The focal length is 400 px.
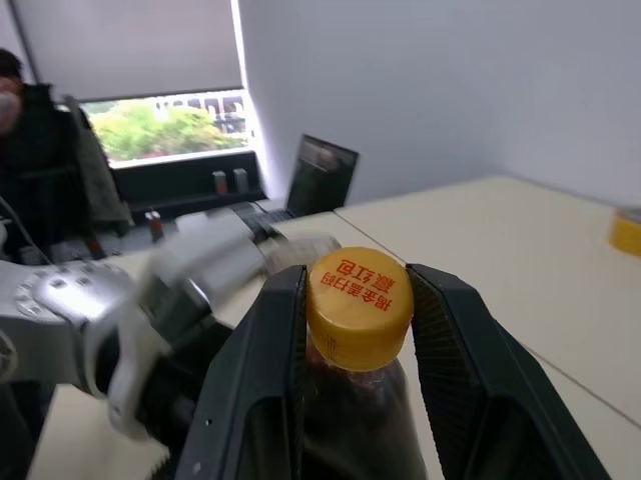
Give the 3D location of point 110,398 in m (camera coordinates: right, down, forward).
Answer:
(-0.080, 0.062, 0.153)

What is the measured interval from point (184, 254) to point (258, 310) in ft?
0.213

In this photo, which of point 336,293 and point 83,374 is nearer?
point 336,293

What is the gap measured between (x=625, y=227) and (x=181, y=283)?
0.534m

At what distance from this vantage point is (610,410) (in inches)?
10.73

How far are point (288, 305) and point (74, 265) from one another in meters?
0.197

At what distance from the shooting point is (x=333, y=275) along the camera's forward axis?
9.5 cm

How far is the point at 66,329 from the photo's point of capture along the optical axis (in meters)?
0.185

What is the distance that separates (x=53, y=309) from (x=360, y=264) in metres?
0.167

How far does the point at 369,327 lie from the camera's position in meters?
0.084

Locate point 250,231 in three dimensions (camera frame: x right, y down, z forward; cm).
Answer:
(-2.4, -0.3, 14.8)

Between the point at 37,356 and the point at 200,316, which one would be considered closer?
the point at 200,316

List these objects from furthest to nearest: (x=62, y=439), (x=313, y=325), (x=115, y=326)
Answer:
(x=62, y=439), (x=115, y=326), (x=313, y=325)

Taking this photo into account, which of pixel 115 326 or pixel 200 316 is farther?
pixel 115 326

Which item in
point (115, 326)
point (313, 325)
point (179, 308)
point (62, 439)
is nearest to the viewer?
point (313, 325)

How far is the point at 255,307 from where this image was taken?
0.077m

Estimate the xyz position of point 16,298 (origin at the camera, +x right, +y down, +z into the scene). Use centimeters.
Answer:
(-14.6, 2.8, 19.1)

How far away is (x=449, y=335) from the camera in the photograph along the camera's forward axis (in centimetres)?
7.1

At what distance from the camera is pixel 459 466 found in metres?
0.068

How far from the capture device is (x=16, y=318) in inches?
7.15

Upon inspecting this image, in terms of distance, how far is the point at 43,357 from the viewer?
190 millimetres
